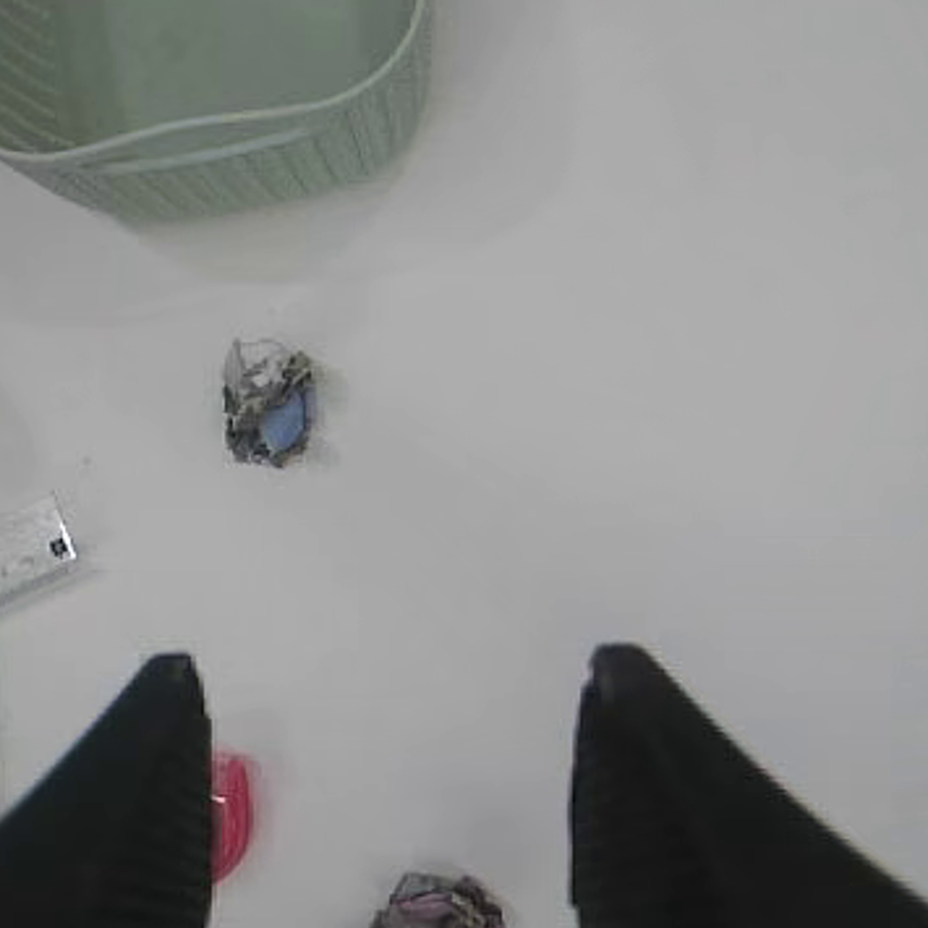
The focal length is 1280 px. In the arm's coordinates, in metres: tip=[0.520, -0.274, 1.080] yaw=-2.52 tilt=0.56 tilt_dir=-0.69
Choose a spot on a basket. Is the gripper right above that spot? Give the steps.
Basket: at (176, 30)
Spot straight below the gripper: (510, 597)
Gap right in the picture: about -0.120 m
Gap up in the picture: about 0.207 m
Picture right, in the arm's axes = (cos(yaw), sin(yaw)) = (cos(-2.52), sin(-2.52)) = (-0.813, -0.582)
Picture up, in the arm's axes = (-sin(yaw), cos(yaw)) = (0.582, -0.813)
Move = gap right * picture right + gap up * picture up = -0.120 * (-0.813, -0.582) + 0.207 * (0.582, -0.813) = (0.218, -0.098) m
Target = tip + move = (0.520, -0.274) + (0.218, -0.098) = (0.738, -0.372) m
Distance to move = sqrt(0.218^2 + (-0.098)^2) = 0.239 m
Lined up (within 0.02 m)? 0.239 >= 0.02, so no
